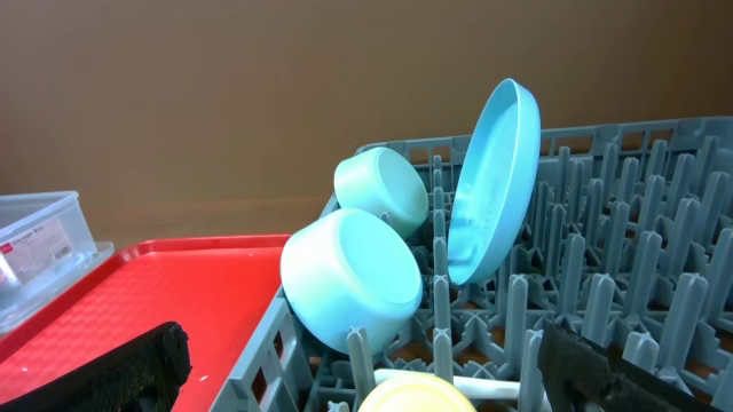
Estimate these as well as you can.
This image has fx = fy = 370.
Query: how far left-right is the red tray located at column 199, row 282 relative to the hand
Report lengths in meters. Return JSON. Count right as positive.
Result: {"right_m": -0.206}
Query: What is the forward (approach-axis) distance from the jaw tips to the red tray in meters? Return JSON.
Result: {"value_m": 0.308}
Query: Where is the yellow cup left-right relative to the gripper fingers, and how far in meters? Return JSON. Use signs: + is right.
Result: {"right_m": 0.024}
